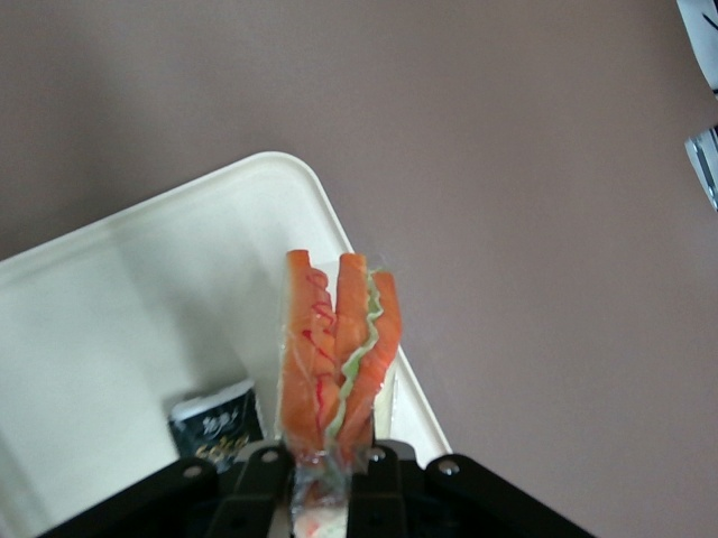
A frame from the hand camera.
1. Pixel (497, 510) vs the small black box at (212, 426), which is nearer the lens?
pixel (497, 510)
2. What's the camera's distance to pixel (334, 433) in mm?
around 121 mm
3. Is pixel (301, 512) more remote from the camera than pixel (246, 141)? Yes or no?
no
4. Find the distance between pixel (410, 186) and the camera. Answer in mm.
around 332 mm
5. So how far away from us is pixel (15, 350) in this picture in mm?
around 263 mm
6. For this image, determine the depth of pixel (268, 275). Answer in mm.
around 301 mm
